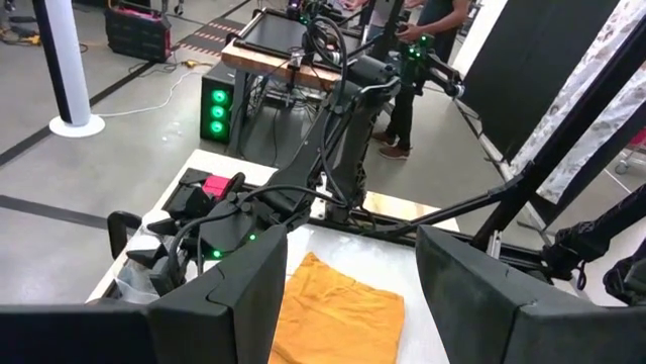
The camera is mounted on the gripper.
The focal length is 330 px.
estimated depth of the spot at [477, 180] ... 304 cm
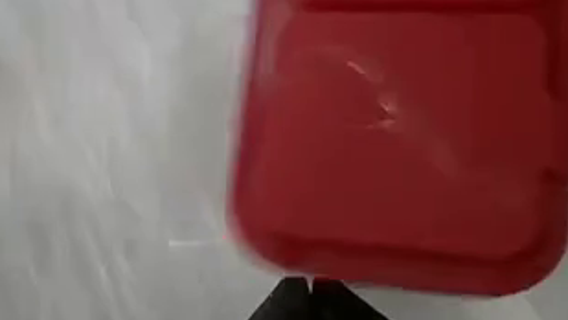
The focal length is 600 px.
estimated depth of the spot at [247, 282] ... 16 cm
